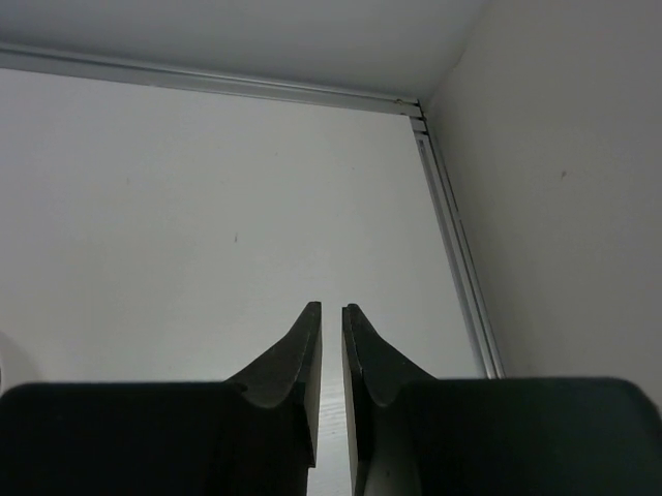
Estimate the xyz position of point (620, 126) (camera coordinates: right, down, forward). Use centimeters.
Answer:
(27.3, -12.3, 39.1)

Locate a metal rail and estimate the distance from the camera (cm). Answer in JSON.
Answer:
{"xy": [455, 238], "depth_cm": 56.6}

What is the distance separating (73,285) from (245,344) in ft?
0.57

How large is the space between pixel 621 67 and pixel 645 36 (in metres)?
0.03

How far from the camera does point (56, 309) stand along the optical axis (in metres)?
0.37

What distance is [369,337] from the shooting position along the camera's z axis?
10.6 centimetres

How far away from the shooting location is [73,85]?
0.48 metres

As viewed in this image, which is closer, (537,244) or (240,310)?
(240,310)

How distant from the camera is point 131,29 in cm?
50.7

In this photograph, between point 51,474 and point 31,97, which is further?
point 31,97

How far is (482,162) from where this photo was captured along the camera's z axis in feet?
1.90

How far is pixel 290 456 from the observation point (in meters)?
0.06

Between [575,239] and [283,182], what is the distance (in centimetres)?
34.2

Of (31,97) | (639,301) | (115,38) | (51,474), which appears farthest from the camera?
(115,38)

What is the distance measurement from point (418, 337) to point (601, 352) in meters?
0.19

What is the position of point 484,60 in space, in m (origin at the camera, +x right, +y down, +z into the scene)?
(0.205, -0.271, 0.568)

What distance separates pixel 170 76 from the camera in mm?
531

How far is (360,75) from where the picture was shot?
2.076ft
